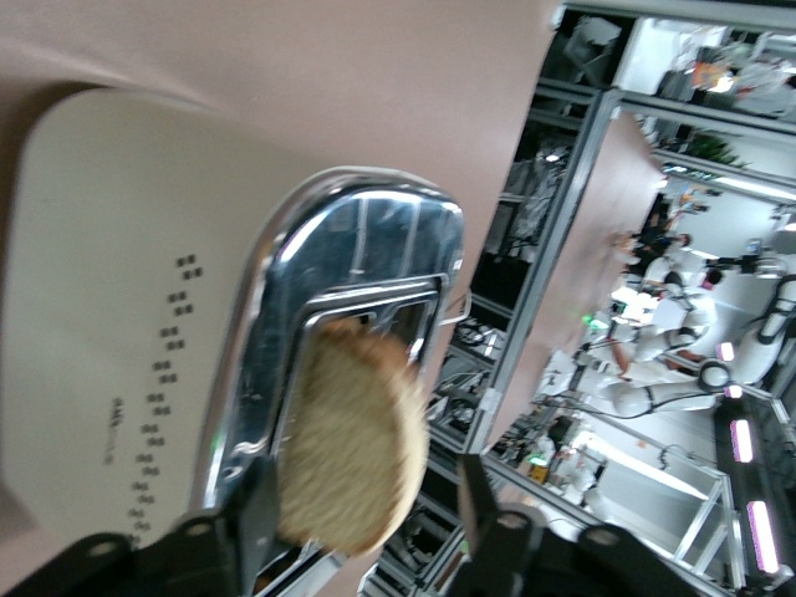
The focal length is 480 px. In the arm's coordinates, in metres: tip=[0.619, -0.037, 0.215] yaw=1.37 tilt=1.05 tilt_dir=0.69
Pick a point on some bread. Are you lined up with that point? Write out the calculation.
Bread: at (356, 428)
Spot straight below the gripper: (289, 421)
Gap right in the image ≈ 0.016 m
Gap up in the image ≈ -0.006 m
Image right, in the arm's axes = (cos(yaw), sin(yaw)) = (cos(1.37), sin(1.37)) = (0.199, 0.980)
Image up, in the arm's axes = (-sin(yaw), cos(yaw)) = (-0.980, 0.199)
Move = gap right × image right + gap up × image up = 0.016 × (0.199, 0.980) + (-0.006) × (-0.980, 0.199) = (0.009, 0.014) m
Target = tip + move = (0.619, -0.037) + (0.009, 0.014) = (0.628, -0.023) m
Length of the move = √(0.009² + 0.014²) = 0.017 m
Lined up (within 0.02 m)? 0.017 < 0.02, so yes
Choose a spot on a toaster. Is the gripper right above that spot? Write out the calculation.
Toaster: at (113, 285)
Spot straight below the gripper: (289, 421)
Gap right in the image ≈ -0.012 m
Gap up in the image ≈ 0.037 m
Image right, in the arm's axes = (cos(yaw), sin(yaw)) = (cos(1.37), sin(1.37)) = (0.199, 0.980)
Image up, in the arm's axes = (-sin(yaw), cos(yaw)) = (-0.980, 0.199)
Move = gap right × image right + gap up × image up = -0.012 × (0.199, 0.980) + 0.037 × (-0.980, 0.199) = (-0.039, -0.004) m
Target = tip + move = (0.619, -0.037) + (-0.039, -0.004) = (0.580, -0.041) m
Length of the move = √((-0.039)² + (-0.004)²) = 0.039 m
Lined up (within 0.02 m)? 0.039 ≥ 0.02, so no
